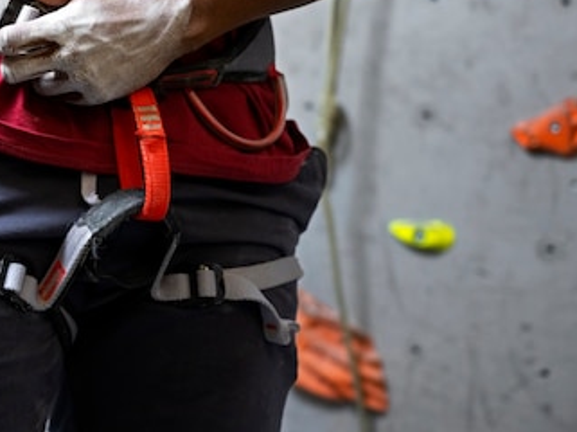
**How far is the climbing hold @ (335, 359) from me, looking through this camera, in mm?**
Around 2398 mm.

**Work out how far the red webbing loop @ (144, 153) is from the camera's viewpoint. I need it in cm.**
I'd estimate 144.4 cm.

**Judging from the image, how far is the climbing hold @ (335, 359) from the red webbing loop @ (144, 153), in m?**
Somewhere around 1.043 m.

